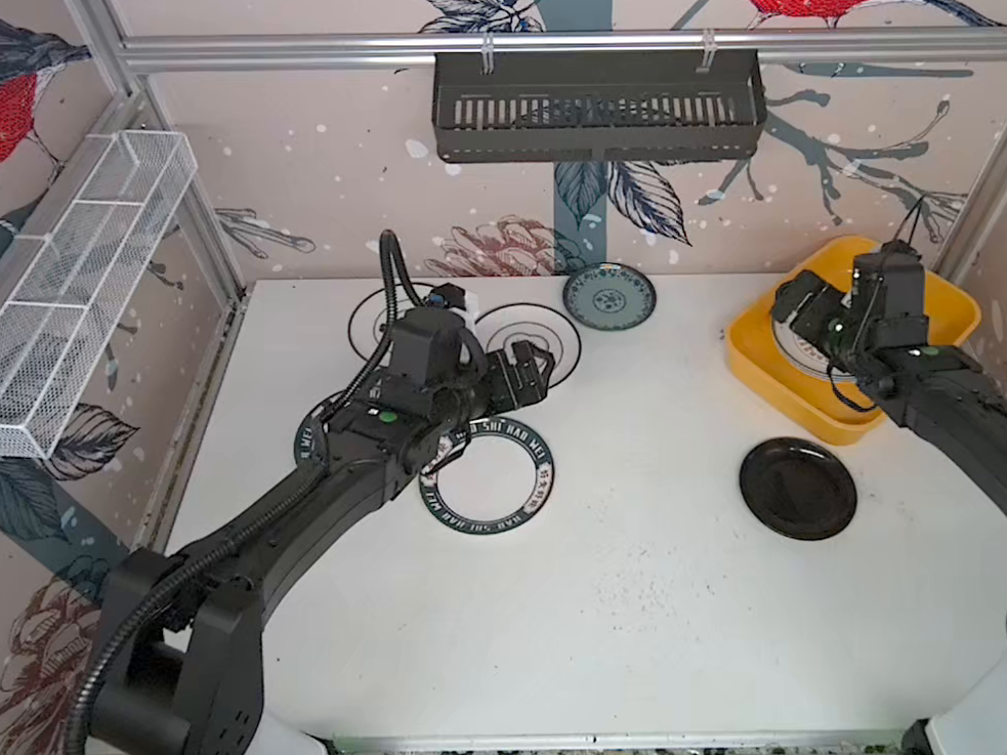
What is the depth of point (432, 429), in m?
0.66
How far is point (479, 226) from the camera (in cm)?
119.2
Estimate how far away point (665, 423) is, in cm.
104.5
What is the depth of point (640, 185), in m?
1.15
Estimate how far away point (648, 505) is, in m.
0.97
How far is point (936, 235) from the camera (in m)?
1.21
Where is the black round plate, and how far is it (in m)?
(790, 486), 1.182 m
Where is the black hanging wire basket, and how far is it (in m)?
(516, 108), 1.078 m
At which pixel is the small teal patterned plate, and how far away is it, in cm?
(602, 296), 120.9 cm
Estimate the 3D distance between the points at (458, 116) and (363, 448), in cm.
51.2
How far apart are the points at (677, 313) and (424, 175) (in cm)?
45.0
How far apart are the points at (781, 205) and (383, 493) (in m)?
0.83
